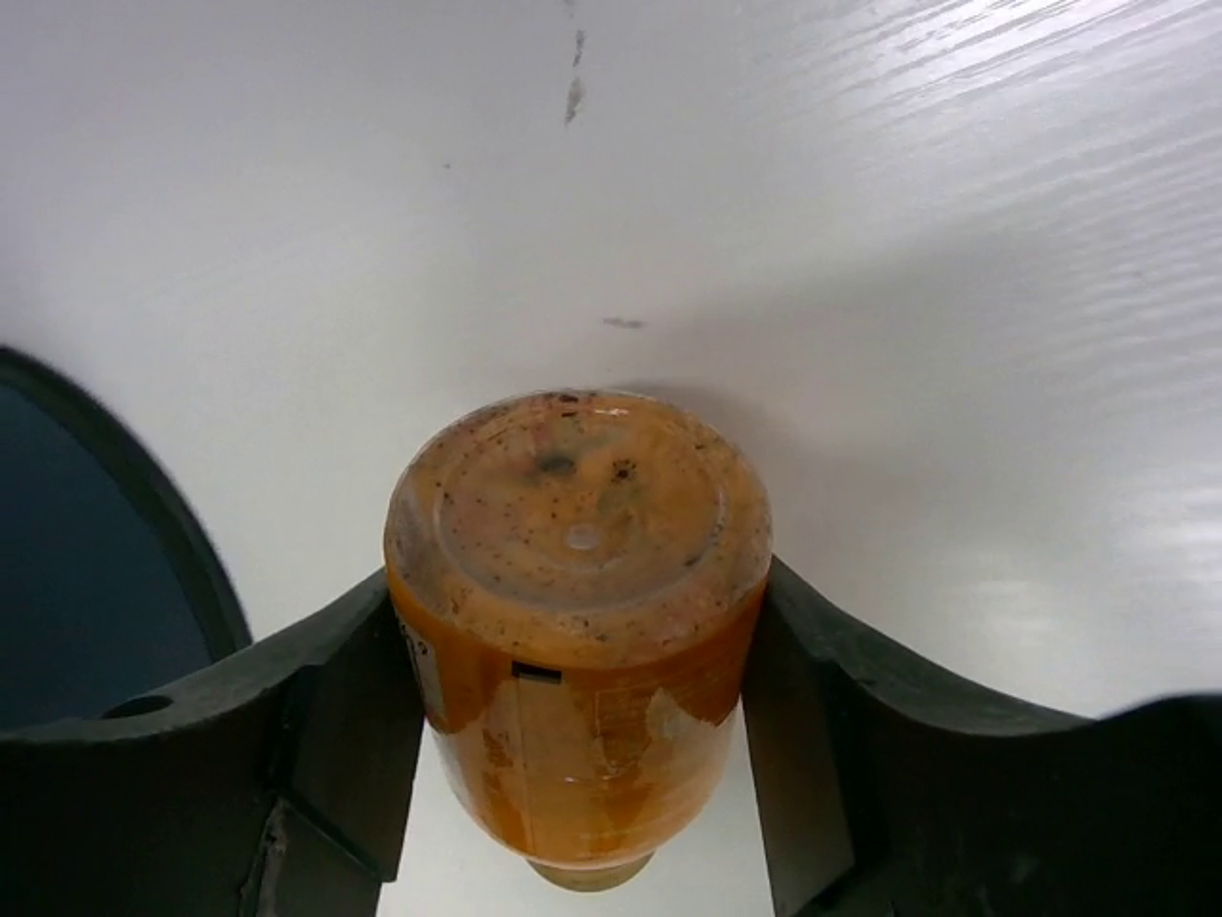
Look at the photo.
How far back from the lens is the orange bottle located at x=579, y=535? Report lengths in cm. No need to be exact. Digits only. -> 12
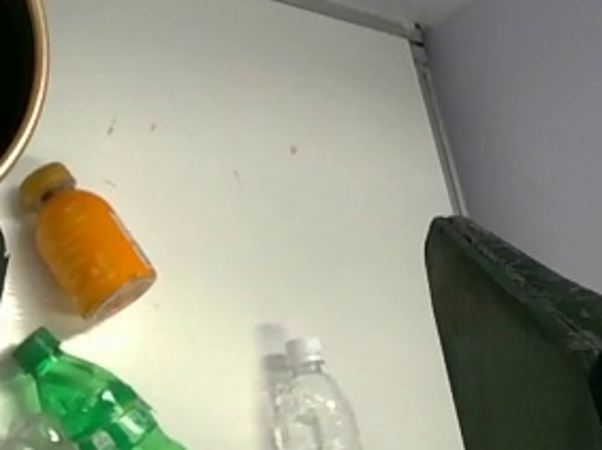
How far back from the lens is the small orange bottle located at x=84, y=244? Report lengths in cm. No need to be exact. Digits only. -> 59
